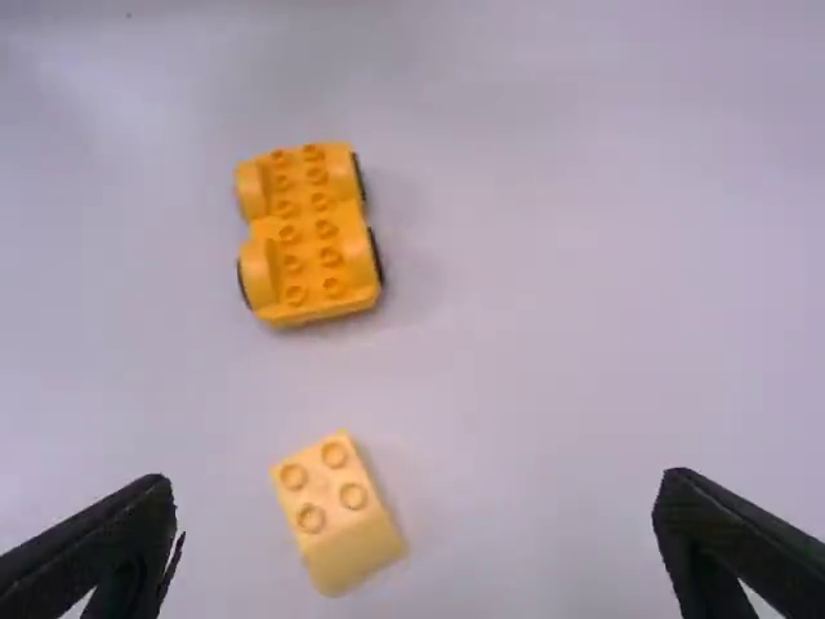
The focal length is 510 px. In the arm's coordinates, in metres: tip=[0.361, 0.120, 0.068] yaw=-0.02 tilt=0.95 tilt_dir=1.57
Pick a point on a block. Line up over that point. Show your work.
Block: pixel (348, 535)
Spot straight below the gripper: (427, 545)
Error right in the image ≈ -0.027 m
Error up in the image ≈ 0.001 m
Image right, in the arm's axes = (cos(yaw), sin(yaw)) = (cos(-0.02), sin(-0.02)) = (1.000, -0.020)
Image up, in the arm's axes = (-sin(yaw), cos(yaw)) = (0.020, 1.000)
Move = error right × image right + error up × image up = -0.027 × (1.000, -0.020) + 0.001 × (0.020, 1.000) = (-0.027, 0.002) m
New position = tip + move = (0.361, 0.120) + (-0.027, 0.002) = (0.334, 0.122) m
Length of the move = √((-0.027)² + 0.002²) = 0.027 m
Lined up before the move (within 0.02 m)? 0.027 ≥ 0.02, so no
